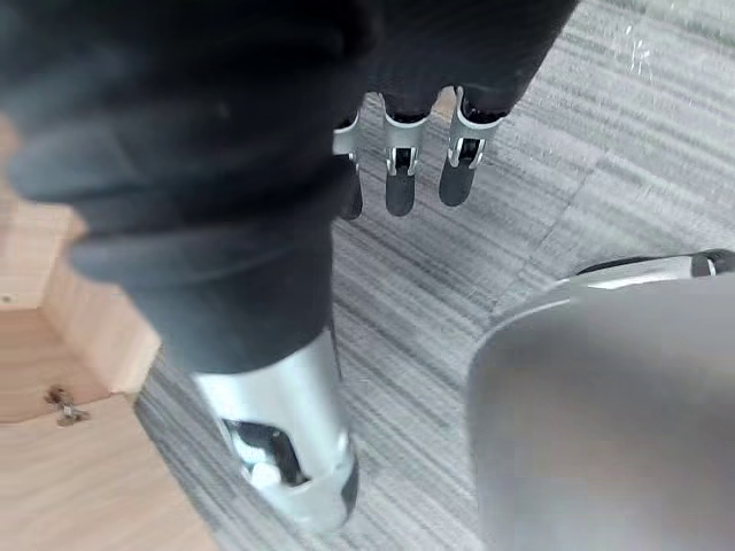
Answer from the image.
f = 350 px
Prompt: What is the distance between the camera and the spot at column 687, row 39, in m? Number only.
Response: 0.463

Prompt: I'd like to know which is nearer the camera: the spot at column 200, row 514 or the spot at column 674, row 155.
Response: spot at column 674, row 155

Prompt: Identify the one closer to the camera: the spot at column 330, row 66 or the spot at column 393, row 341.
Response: spot at column 330, row 66

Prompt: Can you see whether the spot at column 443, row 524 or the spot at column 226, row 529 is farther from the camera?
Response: spot at column 226, row 529

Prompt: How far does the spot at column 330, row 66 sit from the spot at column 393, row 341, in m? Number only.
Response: 0.604

